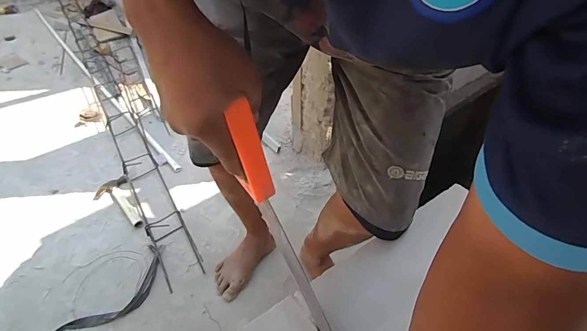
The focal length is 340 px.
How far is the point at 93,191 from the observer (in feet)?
4.15

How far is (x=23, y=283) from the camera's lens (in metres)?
0.99

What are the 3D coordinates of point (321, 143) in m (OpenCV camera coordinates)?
(0.098, -0.076, 1.174)

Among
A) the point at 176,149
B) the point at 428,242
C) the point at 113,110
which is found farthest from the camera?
the point at 113,110

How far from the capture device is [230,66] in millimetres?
252

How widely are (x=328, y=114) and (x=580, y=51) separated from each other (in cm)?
96.3

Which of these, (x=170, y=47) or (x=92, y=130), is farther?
(x=92, y=130)

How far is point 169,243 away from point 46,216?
19.17 inches

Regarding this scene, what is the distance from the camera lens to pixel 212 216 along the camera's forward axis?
1132 mm

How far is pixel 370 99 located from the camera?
1.532 ft

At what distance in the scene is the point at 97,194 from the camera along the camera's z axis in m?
1.18

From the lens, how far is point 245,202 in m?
0.82

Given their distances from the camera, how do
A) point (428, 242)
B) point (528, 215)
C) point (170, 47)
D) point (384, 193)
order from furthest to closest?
point (428, 242) → point (384, 193) → point (170, 47) → point (528, 215)

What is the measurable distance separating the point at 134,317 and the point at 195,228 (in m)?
0.30

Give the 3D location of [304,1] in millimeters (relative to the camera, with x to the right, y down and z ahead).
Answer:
(8, -113, 236)

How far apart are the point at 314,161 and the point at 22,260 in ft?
3.21

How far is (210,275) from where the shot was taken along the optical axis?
0.97 meters

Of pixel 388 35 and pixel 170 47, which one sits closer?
pixel 388 35

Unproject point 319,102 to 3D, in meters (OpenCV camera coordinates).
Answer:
(0.082, -0.196, 1.068)

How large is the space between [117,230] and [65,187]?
35.5 centimetres

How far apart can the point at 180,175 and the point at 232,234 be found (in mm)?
362

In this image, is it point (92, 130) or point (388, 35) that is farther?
point (92, 130)

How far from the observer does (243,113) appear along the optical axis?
277 mm
